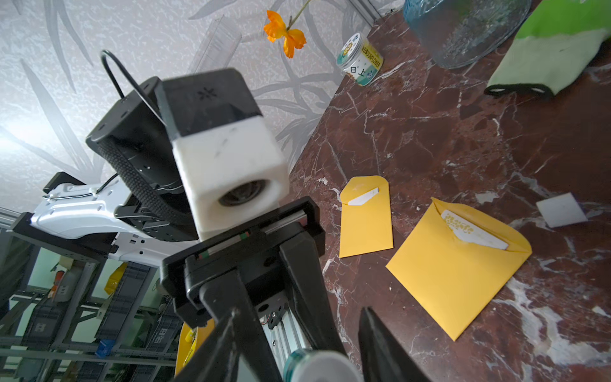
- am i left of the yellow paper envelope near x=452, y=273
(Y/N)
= Y
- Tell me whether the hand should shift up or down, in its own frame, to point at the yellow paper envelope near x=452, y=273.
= down
